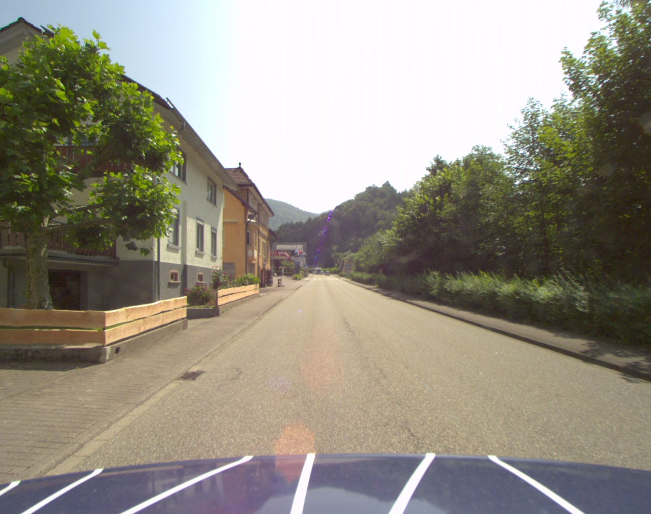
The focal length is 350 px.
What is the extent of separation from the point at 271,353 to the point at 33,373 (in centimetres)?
409

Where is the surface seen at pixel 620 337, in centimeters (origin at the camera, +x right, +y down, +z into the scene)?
(607, 167, 747)

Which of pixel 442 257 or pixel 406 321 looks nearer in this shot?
pixel 406 321

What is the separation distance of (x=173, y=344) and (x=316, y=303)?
1202 cm

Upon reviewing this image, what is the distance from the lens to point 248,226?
1131 inches

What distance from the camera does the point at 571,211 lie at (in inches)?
430

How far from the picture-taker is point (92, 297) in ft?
39.7

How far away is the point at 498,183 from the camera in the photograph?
20.8 m

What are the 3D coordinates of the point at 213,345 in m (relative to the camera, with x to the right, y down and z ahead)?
(-2.68, 2.10, 8.17)

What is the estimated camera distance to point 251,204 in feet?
100.0

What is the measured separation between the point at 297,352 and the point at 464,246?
16.5 meters

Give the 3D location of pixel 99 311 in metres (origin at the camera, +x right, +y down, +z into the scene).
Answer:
(-8.28, 2.00, 12.47)

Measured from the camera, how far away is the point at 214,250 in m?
20.9

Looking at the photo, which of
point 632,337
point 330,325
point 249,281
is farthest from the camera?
point 249,281

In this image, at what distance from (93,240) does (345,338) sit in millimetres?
7048

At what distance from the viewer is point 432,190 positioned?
25.9 meters

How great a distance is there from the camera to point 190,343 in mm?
8061

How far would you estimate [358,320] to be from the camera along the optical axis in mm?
12224

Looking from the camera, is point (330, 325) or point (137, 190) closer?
point (137, 190)

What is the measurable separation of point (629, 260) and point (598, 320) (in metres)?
4.61

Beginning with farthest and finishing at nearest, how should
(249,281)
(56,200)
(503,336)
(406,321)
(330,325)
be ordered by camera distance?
(249,281), (406,321), (330,325), (503,336), (56,200)

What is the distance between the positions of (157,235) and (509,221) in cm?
1596
